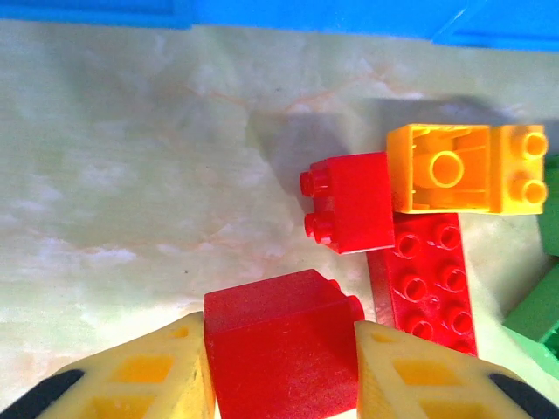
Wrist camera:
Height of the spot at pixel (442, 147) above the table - 2 cm
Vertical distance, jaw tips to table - 4 cm
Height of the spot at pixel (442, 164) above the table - 2 cm
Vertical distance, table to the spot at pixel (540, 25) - 3 cm
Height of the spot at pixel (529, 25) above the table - 3 cm
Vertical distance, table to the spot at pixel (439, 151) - 2 cm
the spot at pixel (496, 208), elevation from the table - 3 cm
